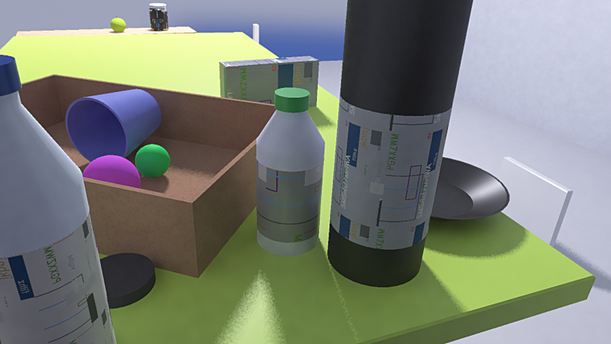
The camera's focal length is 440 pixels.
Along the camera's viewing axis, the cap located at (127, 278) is 36.2 cm out.
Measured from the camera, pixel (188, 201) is 35.1 cm away.
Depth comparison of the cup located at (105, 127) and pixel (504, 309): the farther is the cup located at (105, 127).
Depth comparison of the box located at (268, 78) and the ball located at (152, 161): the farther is the box.
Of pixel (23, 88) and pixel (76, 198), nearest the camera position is pixel (76, 198).
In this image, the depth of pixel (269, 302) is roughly 36.1 cm.
